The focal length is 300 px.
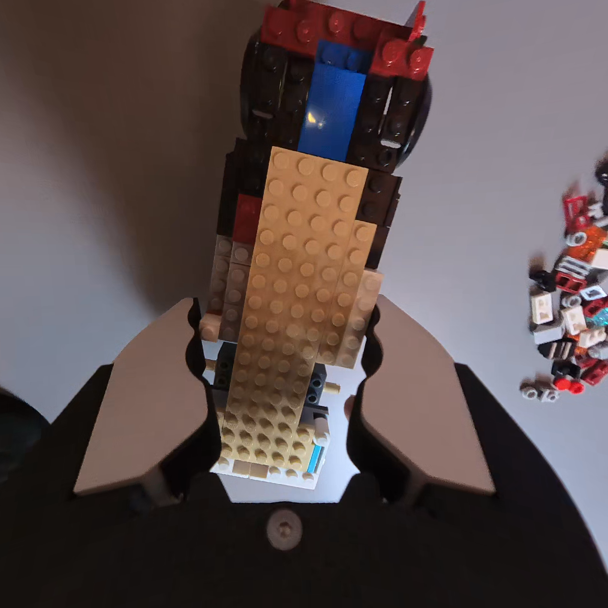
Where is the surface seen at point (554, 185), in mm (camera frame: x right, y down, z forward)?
(122, -57, 160)

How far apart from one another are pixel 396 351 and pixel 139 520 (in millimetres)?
77

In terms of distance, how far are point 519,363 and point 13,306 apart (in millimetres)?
297

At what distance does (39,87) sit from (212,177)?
8.2 centimetres

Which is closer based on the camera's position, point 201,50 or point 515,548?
point 515,548

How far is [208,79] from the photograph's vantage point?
136 millimetres

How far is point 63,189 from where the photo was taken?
5.65 inches

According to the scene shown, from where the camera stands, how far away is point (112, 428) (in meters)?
0.066

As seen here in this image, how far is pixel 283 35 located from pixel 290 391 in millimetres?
116

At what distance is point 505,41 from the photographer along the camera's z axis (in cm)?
14.0

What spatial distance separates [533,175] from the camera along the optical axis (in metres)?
0.158

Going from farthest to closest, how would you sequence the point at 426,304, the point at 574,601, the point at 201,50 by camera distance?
the point at 426,304, the point at 201,50, the point at 574,601

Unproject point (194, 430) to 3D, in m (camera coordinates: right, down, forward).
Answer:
(-0.026, 0.029, 0.067)

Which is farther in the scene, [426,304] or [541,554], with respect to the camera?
[426,304]

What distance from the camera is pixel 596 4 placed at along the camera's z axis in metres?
0.139

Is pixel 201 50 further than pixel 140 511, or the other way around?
pixel 201 50

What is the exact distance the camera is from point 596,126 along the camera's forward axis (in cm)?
15.3

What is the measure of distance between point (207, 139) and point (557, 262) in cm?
19.0

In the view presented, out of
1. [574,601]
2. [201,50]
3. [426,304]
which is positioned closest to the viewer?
[574,601]

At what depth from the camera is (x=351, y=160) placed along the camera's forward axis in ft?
0.330

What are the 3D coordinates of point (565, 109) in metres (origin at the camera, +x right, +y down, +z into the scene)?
(0.118, -0.087, 0.150)

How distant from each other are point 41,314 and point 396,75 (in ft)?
0.662

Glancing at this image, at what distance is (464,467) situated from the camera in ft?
0.207
